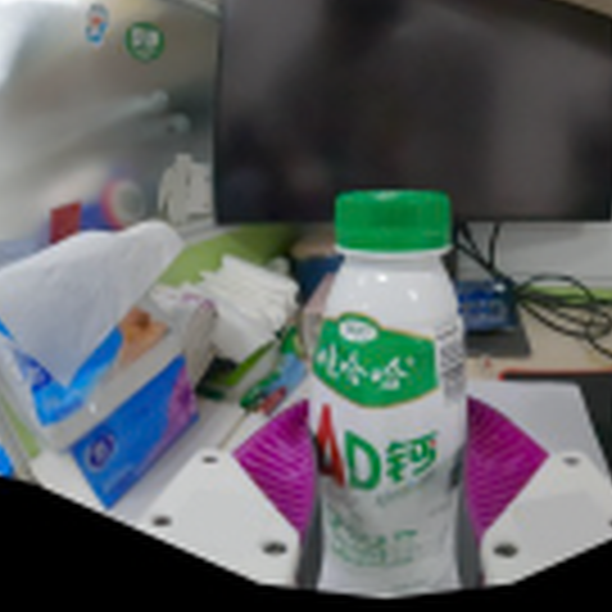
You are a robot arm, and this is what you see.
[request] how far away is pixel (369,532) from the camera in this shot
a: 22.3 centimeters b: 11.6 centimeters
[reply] b
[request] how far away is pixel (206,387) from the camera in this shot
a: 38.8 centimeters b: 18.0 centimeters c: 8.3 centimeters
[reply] a
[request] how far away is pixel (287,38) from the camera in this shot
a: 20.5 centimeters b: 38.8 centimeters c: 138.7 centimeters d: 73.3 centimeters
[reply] b
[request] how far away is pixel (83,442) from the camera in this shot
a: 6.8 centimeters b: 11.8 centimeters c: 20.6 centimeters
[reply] c
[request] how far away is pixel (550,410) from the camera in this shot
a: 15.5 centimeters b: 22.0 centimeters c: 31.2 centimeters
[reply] c
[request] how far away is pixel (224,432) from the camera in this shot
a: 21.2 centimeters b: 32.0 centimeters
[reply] b
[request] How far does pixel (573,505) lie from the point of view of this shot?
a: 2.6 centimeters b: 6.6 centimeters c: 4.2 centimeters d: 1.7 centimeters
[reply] b
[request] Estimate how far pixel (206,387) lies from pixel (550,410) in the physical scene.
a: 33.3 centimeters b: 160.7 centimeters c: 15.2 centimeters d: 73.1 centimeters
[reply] a
